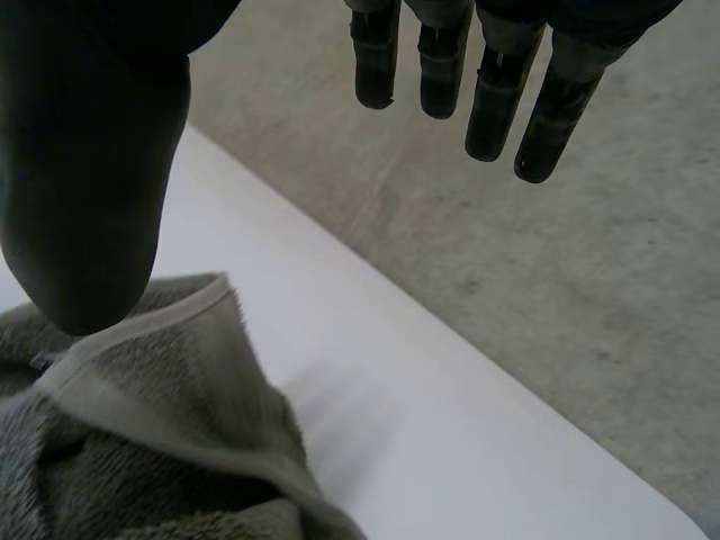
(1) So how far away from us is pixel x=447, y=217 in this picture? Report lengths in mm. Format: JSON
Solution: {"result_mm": 670}
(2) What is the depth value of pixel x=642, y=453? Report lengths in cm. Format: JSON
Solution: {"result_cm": 60.5}
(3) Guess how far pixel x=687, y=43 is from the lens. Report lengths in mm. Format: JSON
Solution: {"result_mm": 518}
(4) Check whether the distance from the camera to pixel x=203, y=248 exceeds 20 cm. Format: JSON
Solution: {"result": true}
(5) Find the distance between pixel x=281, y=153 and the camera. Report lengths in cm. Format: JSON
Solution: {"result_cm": 77.5}
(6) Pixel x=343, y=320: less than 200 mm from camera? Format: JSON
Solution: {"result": false}
